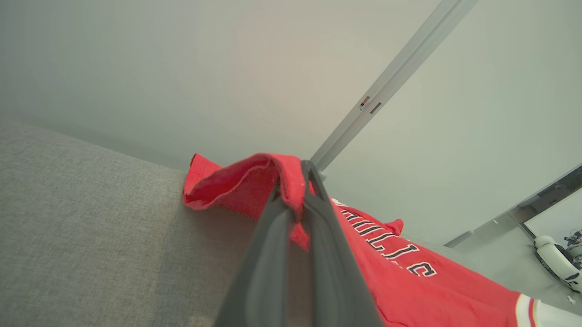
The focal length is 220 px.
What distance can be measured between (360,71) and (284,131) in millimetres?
218

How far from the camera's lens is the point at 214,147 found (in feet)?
1.80

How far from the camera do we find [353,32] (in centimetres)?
42.8

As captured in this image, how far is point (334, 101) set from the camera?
1.689 ft

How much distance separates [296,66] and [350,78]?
12.3 cm

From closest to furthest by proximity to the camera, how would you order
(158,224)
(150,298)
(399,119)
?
(150,298), (158,224), (399,119)

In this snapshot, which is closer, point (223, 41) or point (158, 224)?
point (158, 224)

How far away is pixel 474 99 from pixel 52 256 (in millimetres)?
800

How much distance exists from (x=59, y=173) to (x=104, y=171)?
0.04 meters

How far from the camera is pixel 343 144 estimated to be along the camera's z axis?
0.60 metres

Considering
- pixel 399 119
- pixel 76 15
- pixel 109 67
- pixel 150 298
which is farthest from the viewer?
pixel 399 119

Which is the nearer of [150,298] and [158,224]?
[150,298]

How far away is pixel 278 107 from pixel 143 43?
0.933 ft

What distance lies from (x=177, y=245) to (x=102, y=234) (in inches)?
2.34

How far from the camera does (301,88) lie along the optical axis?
1.596 feet

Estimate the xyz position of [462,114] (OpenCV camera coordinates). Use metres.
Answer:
(0.461, -0.108, 0.589)

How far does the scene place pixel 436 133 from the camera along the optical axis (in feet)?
2.02

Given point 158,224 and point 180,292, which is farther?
point 158,224

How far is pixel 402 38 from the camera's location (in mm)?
446

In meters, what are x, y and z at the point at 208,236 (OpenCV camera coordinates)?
(-0.086, 0.084, 0.225)

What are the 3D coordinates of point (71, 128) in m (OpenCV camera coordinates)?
(-0.493, -0.057, 0.470)

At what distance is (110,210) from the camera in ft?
0.63

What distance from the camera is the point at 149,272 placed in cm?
17.3
